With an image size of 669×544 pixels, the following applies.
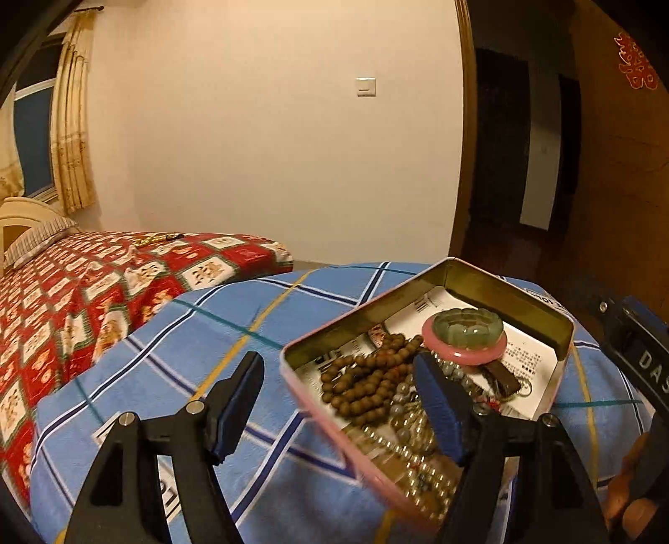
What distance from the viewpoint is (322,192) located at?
126.7cm

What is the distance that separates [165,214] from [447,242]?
6.449 ft

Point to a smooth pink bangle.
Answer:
[464, 355]

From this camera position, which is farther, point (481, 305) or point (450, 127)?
point (450, 127)

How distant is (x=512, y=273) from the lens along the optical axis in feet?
5.51

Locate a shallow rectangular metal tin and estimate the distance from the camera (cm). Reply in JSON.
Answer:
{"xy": [494, 289], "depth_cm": 22.1}

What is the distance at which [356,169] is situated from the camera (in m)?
1.16

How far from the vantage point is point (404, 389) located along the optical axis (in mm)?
155

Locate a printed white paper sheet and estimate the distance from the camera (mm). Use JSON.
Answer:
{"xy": [525, 356], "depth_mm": 185}

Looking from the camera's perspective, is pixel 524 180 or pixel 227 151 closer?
pixel 227 151

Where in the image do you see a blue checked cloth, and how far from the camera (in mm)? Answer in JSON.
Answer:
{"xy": [188, 335], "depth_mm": 219}

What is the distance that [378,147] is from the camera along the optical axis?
42.10 inches

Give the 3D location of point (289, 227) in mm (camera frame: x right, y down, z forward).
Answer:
(-272, -349, 1422)

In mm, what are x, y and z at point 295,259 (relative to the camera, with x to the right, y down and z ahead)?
(-251, -176, 1521)

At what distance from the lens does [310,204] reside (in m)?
1.31

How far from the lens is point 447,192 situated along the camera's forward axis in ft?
3.59

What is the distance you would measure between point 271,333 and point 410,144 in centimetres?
113.6

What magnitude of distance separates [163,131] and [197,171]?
1.590 ft

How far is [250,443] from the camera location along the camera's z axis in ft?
0.47

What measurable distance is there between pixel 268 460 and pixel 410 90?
130.8cm

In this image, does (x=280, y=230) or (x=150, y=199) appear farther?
(x=150, y=199)
